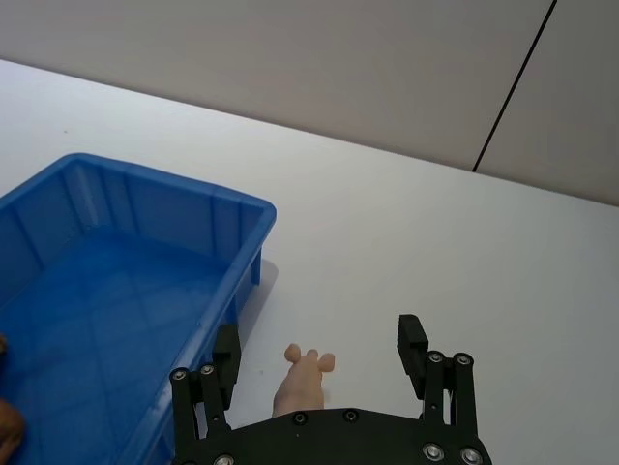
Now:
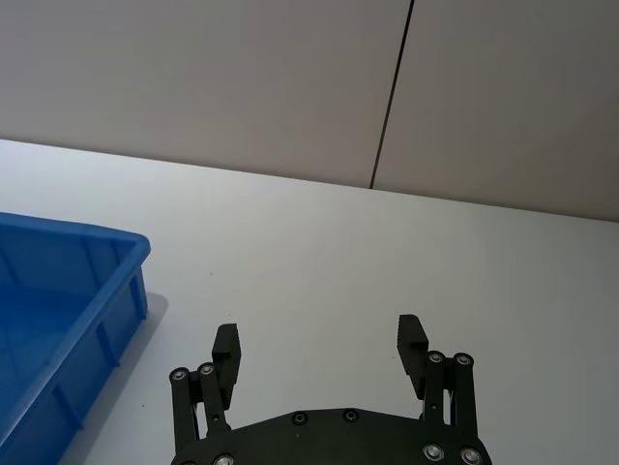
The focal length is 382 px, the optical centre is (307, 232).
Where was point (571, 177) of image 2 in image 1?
out of view
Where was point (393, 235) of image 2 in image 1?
[503, 228]
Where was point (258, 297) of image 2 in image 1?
[366, 277]
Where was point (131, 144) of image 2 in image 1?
[232, 101]
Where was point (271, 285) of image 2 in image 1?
[378, 266]
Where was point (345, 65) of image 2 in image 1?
[479, 34]
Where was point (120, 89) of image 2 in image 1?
[231, 43]
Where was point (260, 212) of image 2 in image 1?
[363, 186]
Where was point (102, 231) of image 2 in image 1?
[229, 193]
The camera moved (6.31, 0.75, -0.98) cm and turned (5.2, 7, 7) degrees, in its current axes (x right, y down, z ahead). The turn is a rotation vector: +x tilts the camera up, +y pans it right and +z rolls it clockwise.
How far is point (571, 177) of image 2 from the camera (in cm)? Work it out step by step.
Match in image 1: out of view, so can't triangulate
Depth ~ 51.1 cm
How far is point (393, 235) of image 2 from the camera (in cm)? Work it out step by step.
Match in image 1: (503, 228)
Lens distortion: small
Without the rotation = (503, 228) rotated by (-5.2, -7, -7) degrees = (448, 242)
Shift in x = 448 - 393 = 55 px
Pixels from centre = 448 - 307 = 141 px
Depth = (focal length * move right - pixels from centre * move ahead) / shift = (382 * 6.31 - 141 * (-0.98)) / 55 = (2410.42 - (-138.18)) / 55 = 2548.6 / 55 = 46.3 cm
